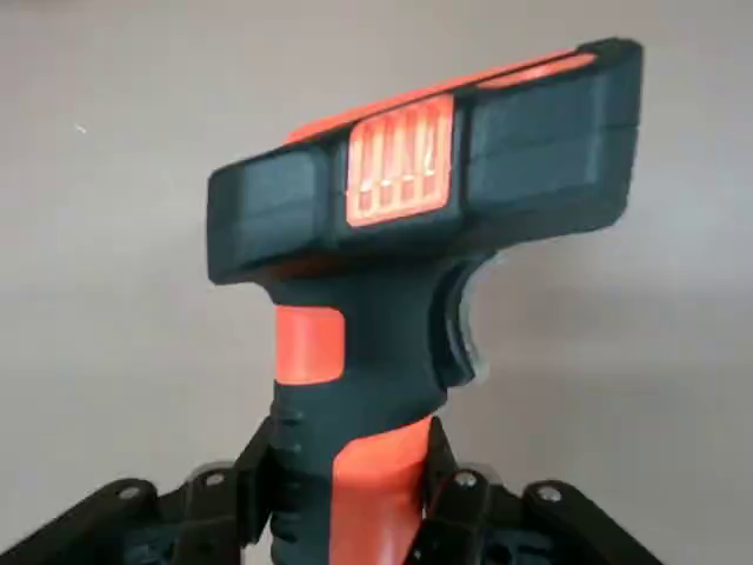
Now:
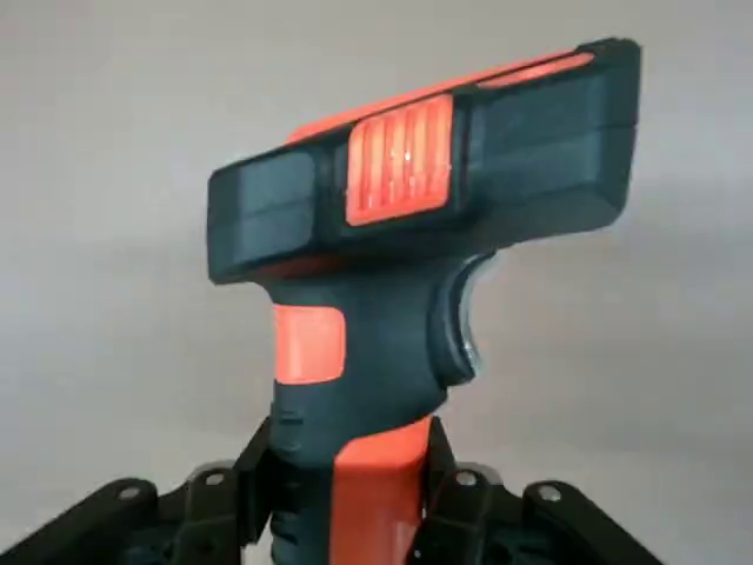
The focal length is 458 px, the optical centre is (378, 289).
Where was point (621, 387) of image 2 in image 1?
out of view
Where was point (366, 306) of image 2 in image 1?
moved
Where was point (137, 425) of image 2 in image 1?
hidden
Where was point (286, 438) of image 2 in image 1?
on the gripper
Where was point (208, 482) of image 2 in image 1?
on the gripper
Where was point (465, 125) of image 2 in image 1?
moved
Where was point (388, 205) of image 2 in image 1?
moved
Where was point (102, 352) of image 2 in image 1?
[231, 370]
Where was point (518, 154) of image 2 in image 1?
moved
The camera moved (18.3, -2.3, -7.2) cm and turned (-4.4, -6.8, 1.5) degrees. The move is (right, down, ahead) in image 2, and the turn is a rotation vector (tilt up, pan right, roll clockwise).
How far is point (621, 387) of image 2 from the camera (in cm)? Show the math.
In image 1: out of view, so can't triangulate
Depth by eye ~ 33.1 cm
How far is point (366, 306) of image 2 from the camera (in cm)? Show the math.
In image 1: it moved, so can't triangulate
Depth by eye ~ 12.8 cm
